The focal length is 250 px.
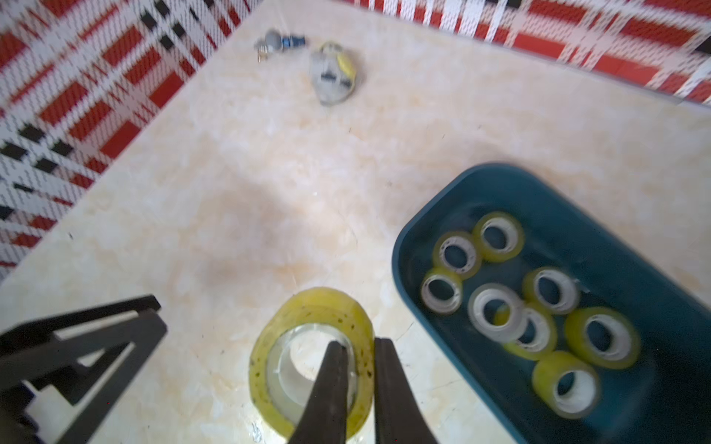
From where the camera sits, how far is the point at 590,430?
8.51 inches

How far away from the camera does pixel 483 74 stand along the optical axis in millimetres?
362

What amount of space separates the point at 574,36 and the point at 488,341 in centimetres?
40.6

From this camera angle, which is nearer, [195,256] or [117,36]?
[195,256]

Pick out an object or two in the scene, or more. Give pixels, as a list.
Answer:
- transparent tape roll [311, 303]

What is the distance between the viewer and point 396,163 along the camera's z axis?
1.081ft

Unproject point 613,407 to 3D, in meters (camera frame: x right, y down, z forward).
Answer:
(0.227, 0.155, 0.219)

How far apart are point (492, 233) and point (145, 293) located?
16.69 inches

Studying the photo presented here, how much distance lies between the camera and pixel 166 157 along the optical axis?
15.11 inches

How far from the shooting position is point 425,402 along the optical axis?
9.43 inches

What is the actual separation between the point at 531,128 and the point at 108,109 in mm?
637

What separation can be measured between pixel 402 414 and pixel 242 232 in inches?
12.11

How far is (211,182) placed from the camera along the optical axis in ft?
1.17

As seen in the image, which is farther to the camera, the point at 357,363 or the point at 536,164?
the point at 536,164

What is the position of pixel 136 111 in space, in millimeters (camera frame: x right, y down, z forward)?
(-384, -176, 435)

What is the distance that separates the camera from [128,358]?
0.13m

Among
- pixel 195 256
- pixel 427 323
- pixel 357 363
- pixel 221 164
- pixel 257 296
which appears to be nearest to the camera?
pixel 357 363

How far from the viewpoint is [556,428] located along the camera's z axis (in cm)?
21.9
